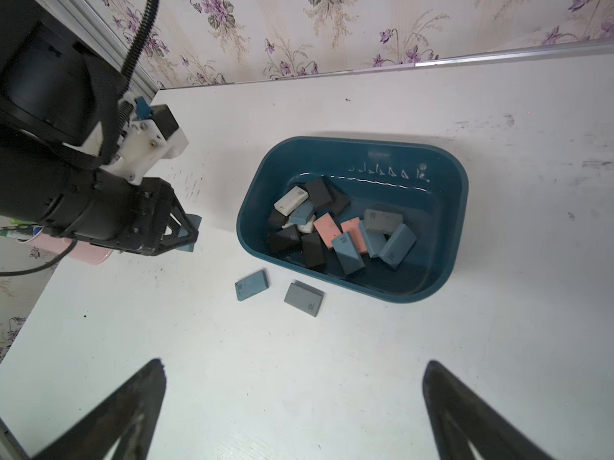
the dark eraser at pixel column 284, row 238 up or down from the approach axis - Down.
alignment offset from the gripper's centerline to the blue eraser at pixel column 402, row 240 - 0.13 m right; 0.06 m down.
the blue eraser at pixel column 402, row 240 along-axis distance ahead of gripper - 0.20 m.
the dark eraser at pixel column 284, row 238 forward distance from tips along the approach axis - 0.25 m.
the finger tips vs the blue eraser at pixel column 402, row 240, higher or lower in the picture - Lower.
